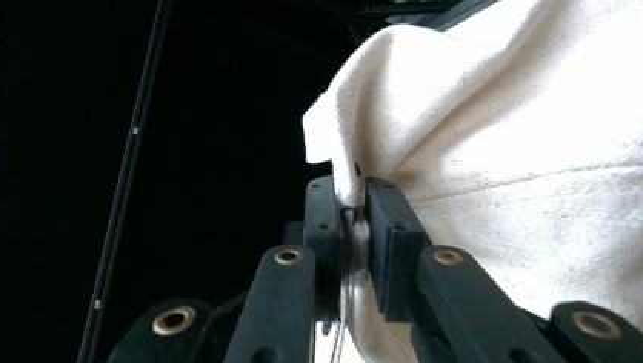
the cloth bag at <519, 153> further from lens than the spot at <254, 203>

No.

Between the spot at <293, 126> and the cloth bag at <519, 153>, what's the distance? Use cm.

About 115.3 cm apart.

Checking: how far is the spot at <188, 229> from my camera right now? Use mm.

I'd say 1076 mm.

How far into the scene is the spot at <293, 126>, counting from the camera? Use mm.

The depth is 1286 mm.

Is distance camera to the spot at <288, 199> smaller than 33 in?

No.

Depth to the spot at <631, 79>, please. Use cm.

Its depth is about 15.9 cm.

